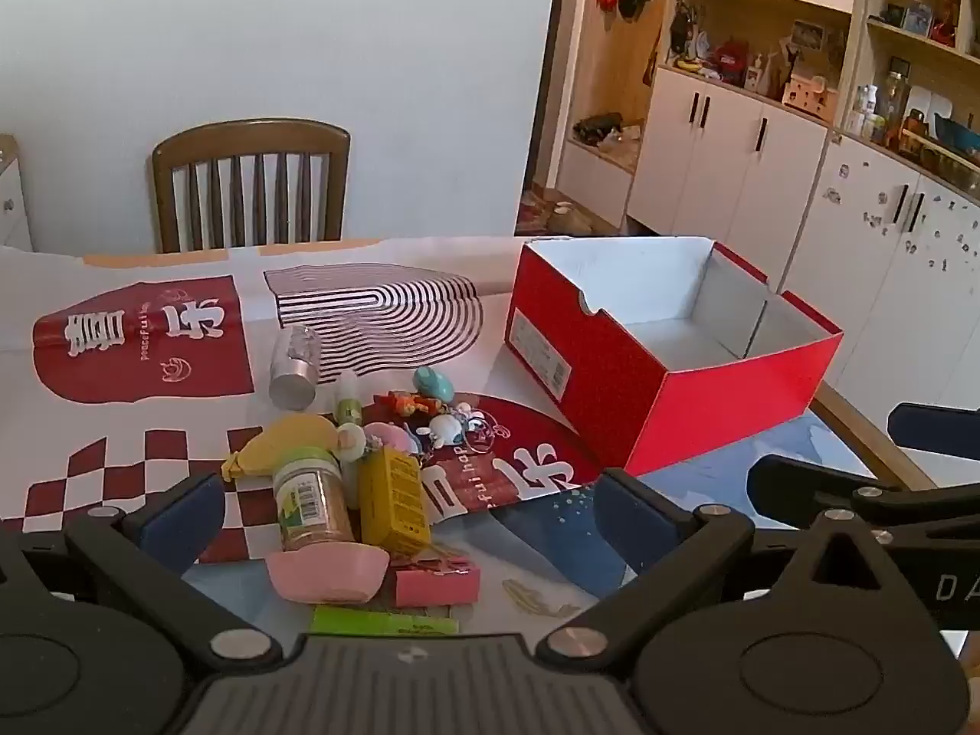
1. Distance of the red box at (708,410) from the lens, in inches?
16.4in, roughly.
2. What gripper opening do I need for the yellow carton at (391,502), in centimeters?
About 4.3cm, judging by the image.
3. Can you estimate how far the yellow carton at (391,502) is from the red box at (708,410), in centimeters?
It's about 26.6cm.
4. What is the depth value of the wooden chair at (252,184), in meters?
Estimated at 1.291m.
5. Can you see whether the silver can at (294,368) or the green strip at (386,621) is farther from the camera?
It would be the silver can.
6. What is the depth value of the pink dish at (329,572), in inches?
It's roughly 11.6in from the lens.
